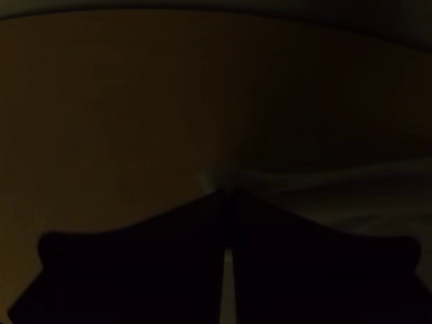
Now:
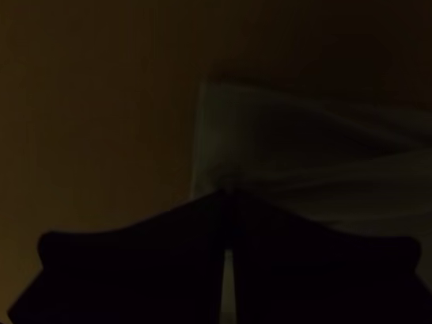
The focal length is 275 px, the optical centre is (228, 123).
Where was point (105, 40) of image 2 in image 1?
[83, 215]
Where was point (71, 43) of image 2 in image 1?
[44, 208]
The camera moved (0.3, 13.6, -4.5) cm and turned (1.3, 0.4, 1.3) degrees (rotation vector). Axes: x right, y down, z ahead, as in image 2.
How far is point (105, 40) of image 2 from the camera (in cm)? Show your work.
Same point in image 1: (83, 215)
Lens distortion: too large to triangulate
Depth by eye: about 20.2 cm
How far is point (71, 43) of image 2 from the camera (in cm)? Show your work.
Same point in image 1: (44, 208)
Lens distortion: too large to triangulate
Depth by eye: about 19.9 cm
